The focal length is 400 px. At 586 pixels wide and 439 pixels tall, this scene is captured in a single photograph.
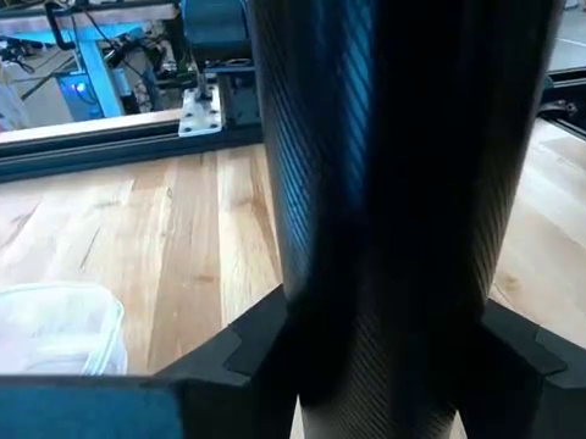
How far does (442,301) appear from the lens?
6.3cm

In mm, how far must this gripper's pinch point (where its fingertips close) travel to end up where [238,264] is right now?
207

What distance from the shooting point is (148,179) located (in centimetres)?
44.2

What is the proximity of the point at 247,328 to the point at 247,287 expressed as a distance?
21.3 centimetres

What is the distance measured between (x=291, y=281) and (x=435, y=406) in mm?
39

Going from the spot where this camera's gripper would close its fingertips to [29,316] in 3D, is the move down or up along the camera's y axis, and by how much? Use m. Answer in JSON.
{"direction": "down", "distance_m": 0.039}

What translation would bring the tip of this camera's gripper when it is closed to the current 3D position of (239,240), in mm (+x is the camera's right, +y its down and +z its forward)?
(-63, -2, 220)

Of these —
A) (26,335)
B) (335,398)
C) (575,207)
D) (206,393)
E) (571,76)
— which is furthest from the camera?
(571,76)

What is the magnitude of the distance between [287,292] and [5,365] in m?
0.23

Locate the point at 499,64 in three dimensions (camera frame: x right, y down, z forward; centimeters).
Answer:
(2.4, -1.8, 4.4)

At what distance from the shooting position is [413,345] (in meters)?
0.07

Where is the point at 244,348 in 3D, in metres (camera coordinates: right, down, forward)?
(-0.008, 0.021, 0.066)

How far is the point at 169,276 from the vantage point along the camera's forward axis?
302mm

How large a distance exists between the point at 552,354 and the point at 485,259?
0.061 ft

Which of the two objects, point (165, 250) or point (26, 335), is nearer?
point (26, 335)

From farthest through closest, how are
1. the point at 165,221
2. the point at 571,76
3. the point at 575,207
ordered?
the point at 571,76, the point at 165,221, the point at 575,207

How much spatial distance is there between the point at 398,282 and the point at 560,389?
2.6 centimetres

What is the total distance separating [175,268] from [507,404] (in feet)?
0.90

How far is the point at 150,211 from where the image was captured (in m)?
0.38

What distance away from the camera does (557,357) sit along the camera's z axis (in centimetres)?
5.8

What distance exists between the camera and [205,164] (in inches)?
18.02

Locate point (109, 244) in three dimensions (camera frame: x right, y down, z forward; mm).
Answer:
(-153, 21, 346)

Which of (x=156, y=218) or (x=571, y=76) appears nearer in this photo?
(x=156, y=218)

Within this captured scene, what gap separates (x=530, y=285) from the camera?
23.8 cm

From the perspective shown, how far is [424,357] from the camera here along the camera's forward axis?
6.8cm

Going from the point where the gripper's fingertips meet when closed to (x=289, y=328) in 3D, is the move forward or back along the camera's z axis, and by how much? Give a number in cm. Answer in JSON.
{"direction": "back", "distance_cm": 3.3}

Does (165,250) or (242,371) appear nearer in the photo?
(242,371)
